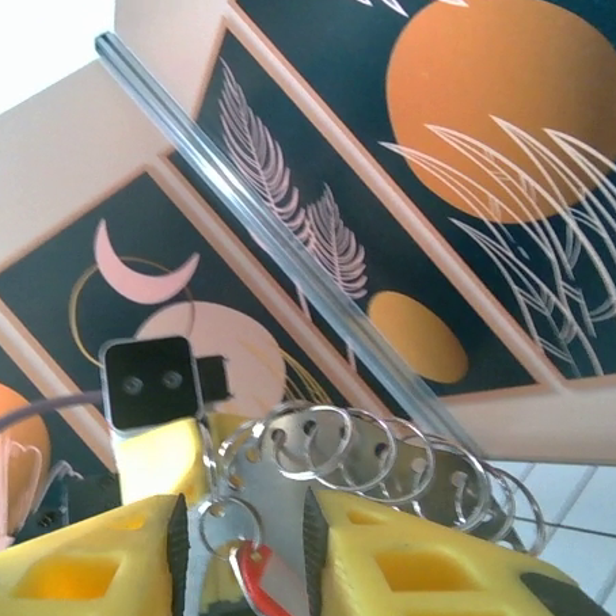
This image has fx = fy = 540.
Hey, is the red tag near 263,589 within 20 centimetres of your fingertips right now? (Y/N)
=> Y
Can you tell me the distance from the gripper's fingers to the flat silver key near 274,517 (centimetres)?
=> 7 centimetres
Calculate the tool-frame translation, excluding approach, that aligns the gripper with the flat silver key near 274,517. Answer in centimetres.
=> right 1 centimetre and down 5 centimetres
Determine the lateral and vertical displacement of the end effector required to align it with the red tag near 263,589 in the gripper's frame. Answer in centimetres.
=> right 1 centimetre, then down 8 centimetres
